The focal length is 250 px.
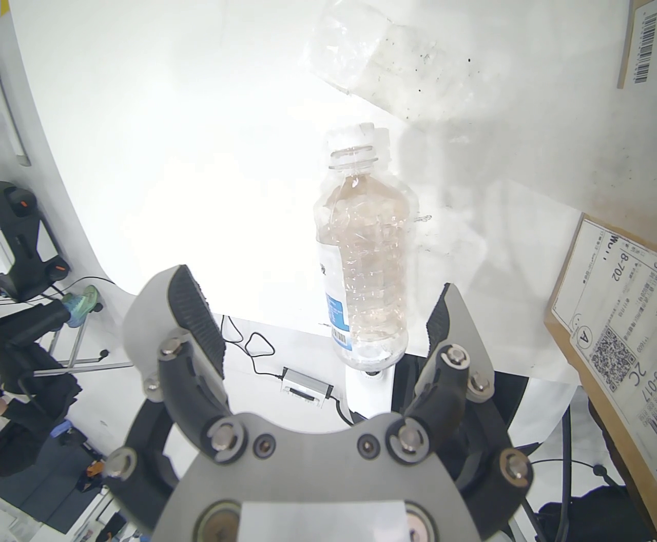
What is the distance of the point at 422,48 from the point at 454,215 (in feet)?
0.367

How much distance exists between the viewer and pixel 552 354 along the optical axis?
0.710ft

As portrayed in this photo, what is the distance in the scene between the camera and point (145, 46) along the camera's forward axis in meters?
0.186

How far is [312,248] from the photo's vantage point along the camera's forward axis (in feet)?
0.773

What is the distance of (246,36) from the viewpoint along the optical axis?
0.165 metres

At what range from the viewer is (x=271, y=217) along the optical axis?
0.760ft

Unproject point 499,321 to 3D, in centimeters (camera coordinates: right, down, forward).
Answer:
(16.3, 4.4, 21.6)

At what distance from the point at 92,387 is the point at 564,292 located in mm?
3546

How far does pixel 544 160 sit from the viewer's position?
0.152 meters

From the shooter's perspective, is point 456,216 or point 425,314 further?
point 425,314

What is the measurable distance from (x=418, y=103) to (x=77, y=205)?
41.3 cm

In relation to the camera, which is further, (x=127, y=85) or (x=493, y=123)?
(x=127, y=85)

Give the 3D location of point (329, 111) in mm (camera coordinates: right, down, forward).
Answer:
(8, -118, 175)

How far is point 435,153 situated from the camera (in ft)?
0.555

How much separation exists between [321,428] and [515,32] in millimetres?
1752

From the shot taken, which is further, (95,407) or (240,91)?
(95,407)

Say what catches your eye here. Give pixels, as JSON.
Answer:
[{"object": "crumpled clear plastic wrap", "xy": [369, 56]}, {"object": "clear plastic water bottle", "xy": [361, 266]}]

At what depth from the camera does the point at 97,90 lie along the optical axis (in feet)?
0.713
